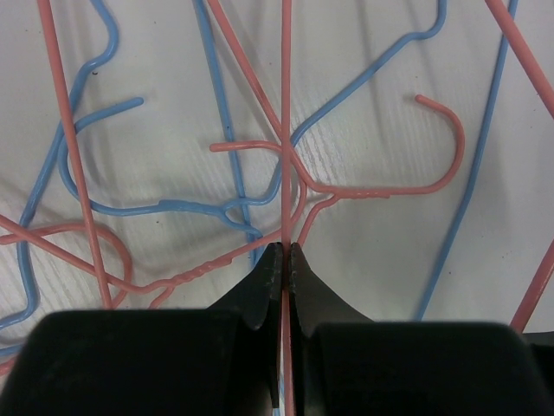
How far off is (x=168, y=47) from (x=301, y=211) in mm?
110

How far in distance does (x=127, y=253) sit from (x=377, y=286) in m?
0.152

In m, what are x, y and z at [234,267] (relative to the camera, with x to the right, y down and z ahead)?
(-0.027, 0.034, 0.194)

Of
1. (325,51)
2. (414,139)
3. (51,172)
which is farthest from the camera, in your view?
(414,139)

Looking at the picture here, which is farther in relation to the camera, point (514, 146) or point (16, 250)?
point (514, 146)

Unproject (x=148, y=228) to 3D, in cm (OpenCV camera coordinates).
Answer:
(-7.1, 1.1, 18.0)

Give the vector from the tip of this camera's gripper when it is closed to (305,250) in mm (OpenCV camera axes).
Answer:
(14, 6, 54)

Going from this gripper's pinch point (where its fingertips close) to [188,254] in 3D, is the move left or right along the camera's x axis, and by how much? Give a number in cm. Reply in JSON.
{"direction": "left", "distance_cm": 5.3}

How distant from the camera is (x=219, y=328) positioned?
0.111 ft

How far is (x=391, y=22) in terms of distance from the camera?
0.190m

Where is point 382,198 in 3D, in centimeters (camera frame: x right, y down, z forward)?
(6.2, -0.6, 20.9)

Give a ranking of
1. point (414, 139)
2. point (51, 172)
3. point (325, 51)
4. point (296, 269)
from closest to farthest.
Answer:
point (296, 269)
point (51, 172)
point (325, 51)
point (414, 139)

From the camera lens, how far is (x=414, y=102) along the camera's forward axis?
0.202 m

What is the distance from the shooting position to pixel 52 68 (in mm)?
157

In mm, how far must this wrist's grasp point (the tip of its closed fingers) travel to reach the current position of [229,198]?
54

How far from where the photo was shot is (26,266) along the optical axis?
0.168 m

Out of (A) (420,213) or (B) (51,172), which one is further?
(A) (420,213)

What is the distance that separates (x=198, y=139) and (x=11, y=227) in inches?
3.94

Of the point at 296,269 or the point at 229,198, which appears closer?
the point at 296,269

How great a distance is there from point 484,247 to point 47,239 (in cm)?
26.8

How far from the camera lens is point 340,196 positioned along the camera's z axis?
201mm

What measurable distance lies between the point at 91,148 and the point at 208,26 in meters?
0.085

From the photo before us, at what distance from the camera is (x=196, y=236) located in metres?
0.186

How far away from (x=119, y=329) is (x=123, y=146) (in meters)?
0.157

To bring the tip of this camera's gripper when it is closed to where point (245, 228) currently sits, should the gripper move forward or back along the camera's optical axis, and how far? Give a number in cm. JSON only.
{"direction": "forward", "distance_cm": 4.1}

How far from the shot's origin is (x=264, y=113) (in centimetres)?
18.3

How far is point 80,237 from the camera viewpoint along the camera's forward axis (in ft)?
0.568
